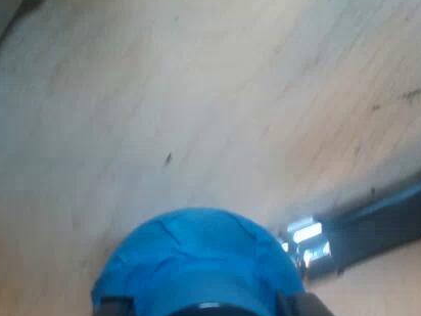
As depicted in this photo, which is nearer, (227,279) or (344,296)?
(227,279)

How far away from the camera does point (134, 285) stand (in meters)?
0.118

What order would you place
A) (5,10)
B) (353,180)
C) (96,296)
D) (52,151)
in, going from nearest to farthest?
(96,296)
(5,10)
(52,151)
(353,180)

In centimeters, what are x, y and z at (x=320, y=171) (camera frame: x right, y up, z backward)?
(4.5, -0.6, -25.7)

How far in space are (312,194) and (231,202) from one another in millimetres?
34

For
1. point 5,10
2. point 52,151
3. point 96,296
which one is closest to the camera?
point 96,296

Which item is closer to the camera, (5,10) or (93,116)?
(5,10)

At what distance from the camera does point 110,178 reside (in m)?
0.240

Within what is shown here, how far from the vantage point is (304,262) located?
0.734 ft

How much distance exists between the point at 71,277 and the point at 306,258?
0.088m

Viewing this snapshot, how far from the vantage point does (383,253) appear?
0.774ft

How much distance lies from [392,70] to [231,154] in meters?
0.080

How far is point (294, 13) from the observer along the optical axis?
0.882 feet

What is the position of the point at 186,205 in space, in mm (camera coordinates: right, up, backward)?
(-9, -19, -244)

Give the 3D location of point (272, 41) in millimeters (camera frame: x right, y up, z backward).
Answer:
(25, 48, -264)

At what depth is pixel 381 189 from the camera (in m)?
0.256

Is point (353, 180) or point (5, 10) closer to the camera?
point (5, 10)

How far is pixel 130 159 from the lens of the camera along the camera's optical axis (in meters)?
0.243

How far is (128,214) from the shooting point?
0.239 m

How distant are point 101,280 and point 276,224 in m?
0.130

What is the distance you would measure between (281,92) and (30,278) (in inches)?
4.93

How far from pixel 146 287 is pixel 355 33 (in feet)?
0.627

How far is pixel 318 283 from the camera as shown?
248 mm
